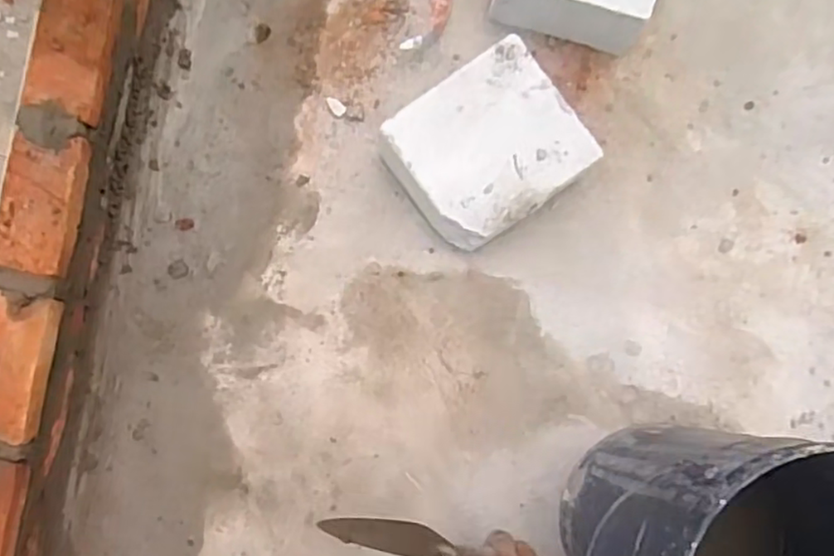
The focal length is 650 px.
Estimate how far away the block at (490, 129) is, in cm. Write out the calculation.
Endpoints: (411, 200), (560, 93)
Physical span ≈ 25.0 cm
Apparent span = sqrt((560 - 411)^2 + (200 - 93)^2) = 183 px
Depth = focal length * physical span / apparent span = 650 * 25.0 / 183 = 88.8 cm
